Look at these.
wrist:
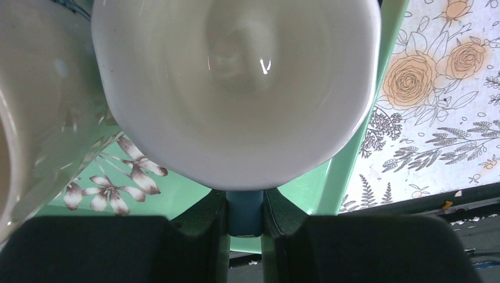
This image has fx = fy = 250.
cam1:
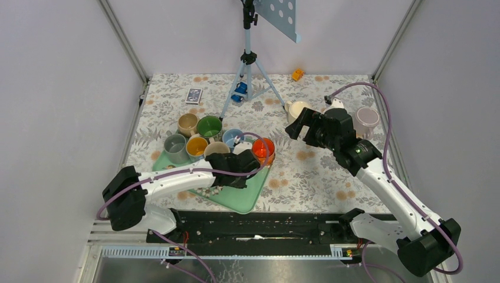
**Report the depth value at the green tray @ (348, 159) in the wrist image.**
approximately 19.8 cm

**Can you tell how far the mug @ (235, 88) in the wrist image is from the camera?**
approximately 8.2 cm

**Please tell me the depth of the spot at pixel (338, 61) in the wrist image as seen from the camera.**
approximately 7.6 cm

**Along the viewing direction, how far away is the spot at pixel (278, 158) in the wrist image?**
approximately 8.4 cm

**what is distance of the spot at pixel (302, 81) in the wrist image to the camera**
approximately 7.9 cm

